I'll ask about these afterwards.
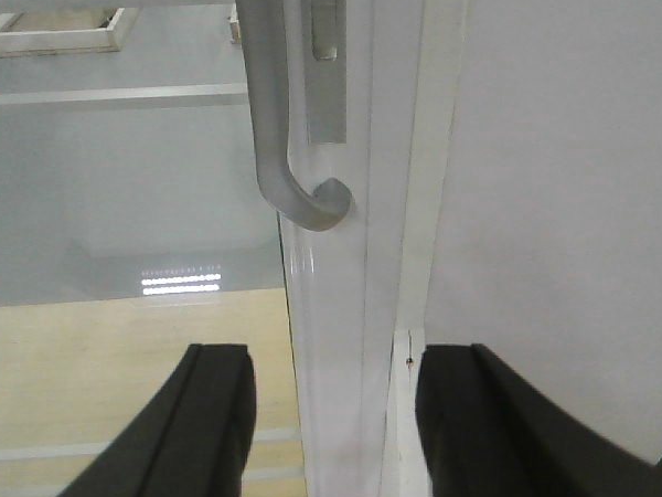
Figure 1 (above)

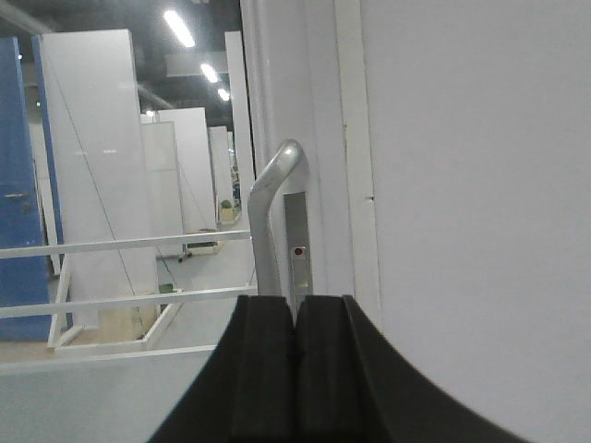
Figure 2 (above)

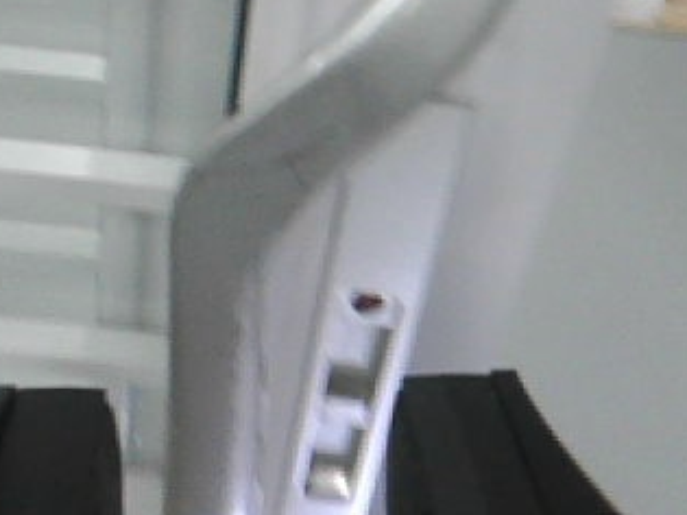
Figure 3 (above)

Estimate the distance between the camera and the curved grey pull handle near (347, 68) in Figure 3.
8.1 in.
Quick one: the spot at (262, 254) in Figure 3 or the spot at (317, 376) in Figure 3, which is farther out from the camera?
The spot at (317, 376) in Figure 3.
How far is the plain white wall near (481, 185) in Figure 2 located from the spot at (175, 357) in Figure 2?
16.0 in.
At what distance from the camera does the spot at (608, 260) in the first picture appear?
20.6 in.
